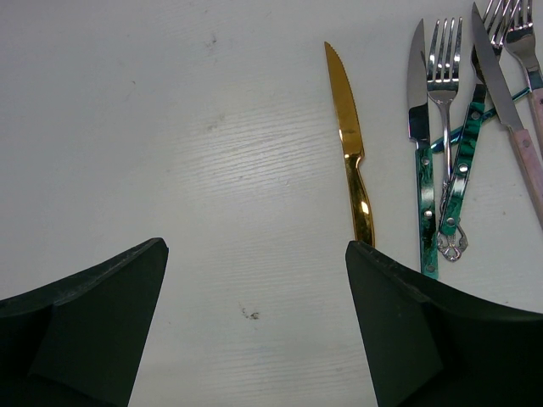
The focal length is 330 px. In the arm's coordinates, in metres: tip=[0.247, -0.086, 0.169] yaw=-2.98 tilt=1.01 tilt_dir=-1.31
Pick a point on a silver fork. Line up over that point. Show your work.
Silver fork: pixel (521, 37)
Going straight down, the gripper lands at: (288, 248)
Error right in the image ≈ 0.203 m
Error up in the image ≈ 0.180 m
Image right, in the arm's axes = (cos(yaw), sin(yaw)) = (cos(-2.98), sin(-2.98)) = (-0.987, -0.161)
Image up, in the arm's axes = (-sin(yaw), cos(yaw)) = (0.161, -0.987)
Move = error right × image right + error up × image up = 0.203 × (-0.987, -0.161) + 0.180 × (0.161, -0.987) = (-0.171, -0.210) m
Goal = tip + move = (0.247, -0.086) + (-0.171, -0.210) = (0.076, -0.296) m
Length of the move = √((-0.171)² + (-0.210)²) = 0.271 m
Lined up before moving (within 0.02 m)? 0.271 ≥ 0.02, so no
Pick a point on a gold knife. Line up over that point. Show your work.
Gold knife: pixel (344, 101)
Going straight down, the gripper lands at: (288, 248)
Error right in the image ≈ 0.052 m
Error up in the image ≈ 0.134 m
Image right, in the arm's axes = (cos(yaw), sin(yaw)) = (cos(-2.98), sin(-2.98)) = (-0.987, -0.161)
Image up, in the arm's axes = (-sin(yaw), cos(yaw)) = (0.161, -0.987)
Move = error right × image right + error up × image up = 0.052 × (-0.987, -0.161) + 0.134 × (0.161, -0.987) = (-0.030, -0.141) m
Goal = tip + move = (0.247, -0.086) + (-0.030, -0.141) = (0.217, -0.227) m
Length of the move = √((-0.030)² + (-0.141)²) = 0.144 m
Lined up before moving (within 0.02 m)? 0.144 ≥ 0.02, so no
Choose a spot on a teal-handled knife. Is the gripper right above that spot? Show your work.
Teal-handled knife: pixel (417, 97)
Going straight down, the gripper lands at: (288, 248)
Error right in the image ≈ 0.117 m
Error up in the image ≈ 0.135 m
Image right, in the arm's axes = (cos(yaw), sin(yaw)) = (cos(-2.98), sin(-2.98)) = (-0.987, -0.161)
Image up, in the arm's axes = (-sin(yaw), cos(yaw)) = (0.161, -0.987)
Move = error right × image right + error up × image up = 0.117 × (-0.987, -0.161) + 0.135 × (0.161, -0.987) = (-0.094, -0.152) m
Goal = tip + move = (0.247, -0.086) + (-0.094, -0.152) = (0.153, -0.238) m
Length of the move = √((-0.094)² + (-0.152)²) = 0.179 m
Lined up (within 0.02 m)? 0.179 ≥ 0.02, so no
